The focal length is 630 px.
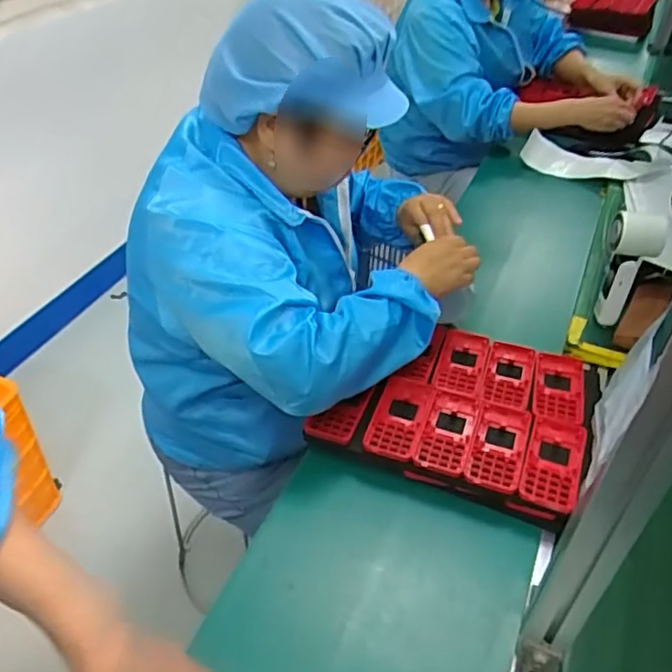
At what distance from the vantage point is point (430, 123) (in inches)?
68.34

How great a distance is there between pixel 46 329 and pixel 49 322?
0.030 metres

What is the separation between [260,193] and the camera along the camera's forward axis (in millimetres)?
787

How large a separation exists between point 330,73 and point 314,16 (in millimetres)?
68

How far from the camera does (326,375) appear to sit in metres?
0.710

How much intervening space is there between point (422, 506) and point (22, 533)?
0.475 m

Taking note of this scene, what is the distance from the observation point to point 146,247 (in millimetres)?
810

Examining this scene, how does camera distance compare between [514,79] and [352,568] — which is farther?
[514,79]

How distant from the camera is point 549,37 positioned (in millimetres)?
2050

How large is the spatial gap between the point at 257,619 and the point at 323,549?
0.102m

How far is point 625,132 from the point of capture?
169.1 cm

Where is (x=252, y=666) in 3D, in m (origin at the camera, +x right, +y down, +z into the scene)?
(-0.084, 0.331, 0.634)

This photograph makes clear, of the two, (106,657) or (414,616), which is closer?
(106,657)

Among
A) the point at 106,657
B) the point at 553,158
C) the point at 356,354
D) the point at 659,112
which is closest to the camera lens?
the point at 106,657

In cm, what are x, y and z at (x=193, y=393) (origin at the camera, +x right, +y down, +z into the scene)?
(-20.8, 8.4, 92.5)

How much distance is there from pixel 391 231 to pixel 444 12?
2.933ft

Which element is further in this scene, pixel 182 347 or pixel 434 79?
pixel 434 79

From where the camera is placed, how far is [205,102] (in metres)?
0.775

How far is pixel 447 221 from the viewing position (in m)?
0.981

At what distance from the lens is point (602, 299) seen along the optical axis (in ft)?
3.306

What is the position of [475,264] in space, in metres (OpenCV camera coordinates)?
(0.196, -0.101, 0.885)

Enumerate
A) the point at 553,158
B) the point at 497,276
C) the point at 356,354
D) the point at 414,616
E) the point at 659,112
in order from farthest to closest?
the point at 659,112
the point at 553,158
the point at 497,276
the point at 356,354
the point at 414,616

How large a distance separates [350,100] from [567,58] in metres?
1.435
